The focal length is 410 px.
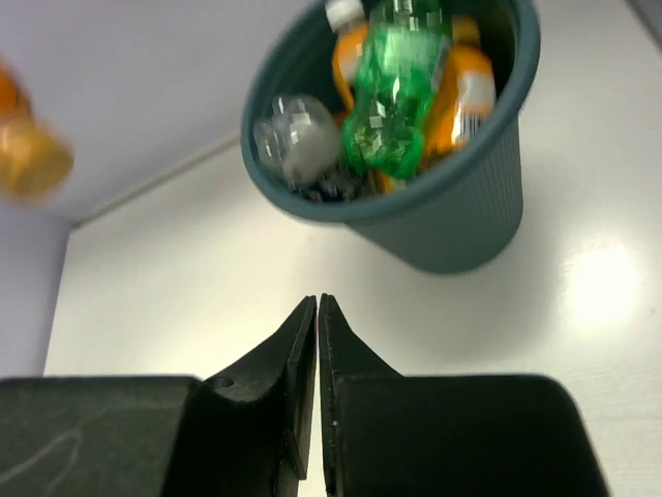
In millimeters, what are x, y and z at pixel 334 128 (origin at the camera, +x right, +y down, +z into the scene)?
(1, -94, 315)

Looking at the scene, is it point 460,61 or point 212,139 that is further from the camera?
point 212,139

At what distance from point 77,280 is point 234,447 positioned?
971mm

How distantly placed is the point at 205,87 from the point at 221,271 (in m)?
0.31

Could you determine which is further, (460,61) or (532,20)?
(460,61)

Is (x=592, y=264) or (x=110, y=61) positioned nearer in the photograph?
(x=592, y=264)

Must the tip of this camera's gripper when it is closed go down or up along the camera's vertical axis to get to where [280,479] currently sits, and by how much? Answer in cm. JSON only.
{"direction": "down", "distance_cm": 1.8}

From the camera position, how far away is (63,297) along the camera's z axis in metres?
0.86

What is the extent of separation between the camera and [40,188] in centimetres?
21.3

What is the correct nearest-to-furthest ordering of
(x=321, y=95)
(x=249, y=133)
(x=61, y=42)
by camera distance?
(x=249, y=133) < (x=321, y=95) < (x=61, y=42)

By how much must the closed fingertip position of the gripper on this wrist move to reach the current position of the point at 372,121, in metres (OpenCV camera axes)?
(0.033, -0.111, 0.139)

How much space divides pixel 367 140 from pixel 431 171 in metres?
0.07

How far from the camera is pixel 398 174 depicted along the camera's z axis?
0.30 meters

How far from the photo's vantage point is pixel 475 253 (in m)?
0.40

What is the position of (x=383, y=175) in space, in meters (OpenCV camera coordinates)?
(0.038, -0.058, 0.311)

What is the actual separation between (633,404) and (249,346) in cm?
43.7

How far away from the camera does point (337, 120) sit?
0.39m

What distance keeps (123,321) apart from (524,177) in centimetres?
68.4

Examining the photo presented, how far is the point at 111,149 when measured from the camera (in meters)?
0.78

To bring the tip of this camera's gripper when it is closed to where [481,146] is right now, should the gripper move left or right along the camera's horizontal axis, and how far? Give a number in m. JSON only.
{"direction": "right", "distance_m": 0.093}

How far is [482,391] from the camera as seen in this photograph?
33 mm

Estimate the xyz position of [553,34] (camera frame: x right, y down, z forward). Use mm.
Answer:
(274, -269, 501)

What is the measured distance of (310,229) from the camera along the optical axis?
23.16 inches

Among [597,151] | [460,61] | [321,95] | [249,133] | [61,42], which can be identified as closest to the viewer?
[460,61]

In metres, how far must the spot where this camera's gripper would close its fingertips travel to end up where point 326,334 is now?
0.05

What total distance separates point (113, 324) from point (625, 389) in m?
0.76

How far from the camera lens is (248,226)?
0.65m
